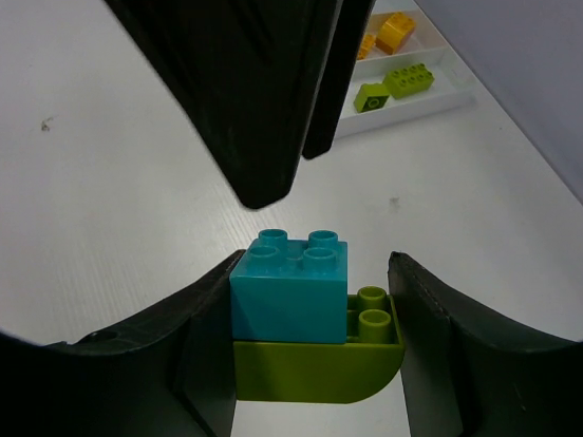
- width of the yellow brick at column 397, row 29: 3.6 cm.
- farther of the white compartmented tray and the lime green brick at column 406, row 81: The white compartmented tray.
